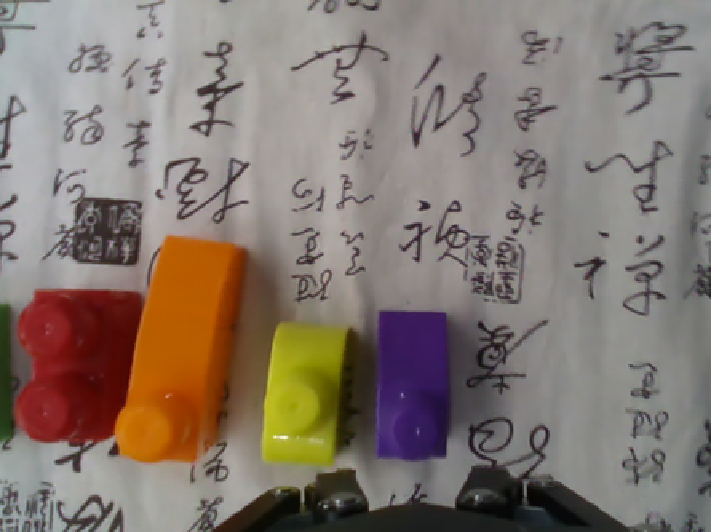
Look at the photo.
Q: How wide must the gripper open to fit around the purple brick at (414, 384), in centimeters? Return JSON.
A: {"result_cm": 3.0}
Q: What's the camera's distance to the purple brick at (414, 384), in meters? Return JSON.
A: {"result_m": 0.306}
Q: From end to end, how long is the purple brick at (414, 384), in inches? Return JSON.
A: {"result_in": 2.6}
